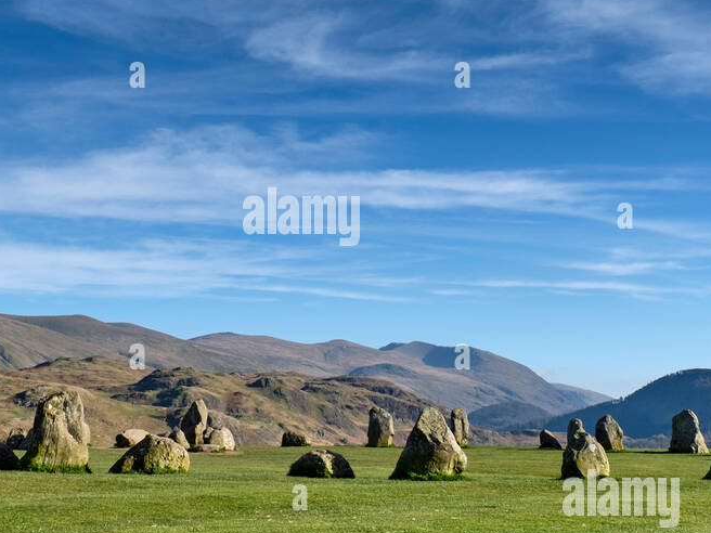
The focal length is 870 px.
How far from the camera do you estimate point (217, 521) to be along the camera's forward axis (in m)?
18.0

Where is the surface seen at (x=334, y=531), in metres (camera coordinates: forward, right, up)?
(16.25, -0.42, -4.94)

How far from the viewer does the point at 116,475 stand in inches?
1079

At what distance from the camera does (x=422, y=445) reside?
29.2 m

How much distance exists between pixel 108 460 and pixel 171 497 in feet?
42.7

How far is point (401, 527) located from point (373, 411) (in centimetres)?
3673

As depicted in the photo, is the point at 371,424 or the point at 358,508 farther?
the point at 371,424

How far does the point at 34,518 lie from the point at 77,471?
9.63m

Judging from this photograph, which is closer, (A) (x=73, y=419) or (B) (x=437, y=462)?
(B) (x=437, y=462)

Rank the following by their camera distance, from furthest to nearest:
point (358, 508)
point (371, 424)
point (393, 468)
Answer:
point (371, 424) → point (393, 468) → point (358, 508)

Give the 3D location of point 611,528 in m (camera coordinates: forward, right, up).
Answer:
(17.26, 4.94, -5.09)

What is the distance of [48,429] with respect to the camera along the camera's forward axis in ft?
93.4

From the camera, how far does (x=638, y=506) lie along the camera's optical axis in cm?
2131

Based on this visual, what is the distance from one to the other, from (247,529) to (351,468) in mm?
14394

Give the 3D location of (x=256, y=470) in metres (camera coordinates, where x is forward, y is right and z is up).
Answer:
(31.15, -3.60, -7.35)

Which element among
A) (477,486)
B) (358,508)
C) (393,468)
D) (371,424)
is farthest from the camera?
(371,424)

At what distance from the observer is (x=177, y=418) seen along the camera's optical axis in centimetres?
5914

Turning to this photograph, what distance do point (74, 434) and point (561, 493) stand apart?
17660 mm

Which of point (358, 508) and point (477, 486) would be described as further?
point (477, 486)

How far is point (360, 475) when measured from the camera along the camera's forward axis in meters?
30.6

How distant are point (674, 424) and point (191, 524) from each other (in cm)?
3761

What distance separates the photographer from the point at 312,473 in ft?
96.1

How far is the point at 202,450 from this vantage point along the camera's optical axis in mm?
41908
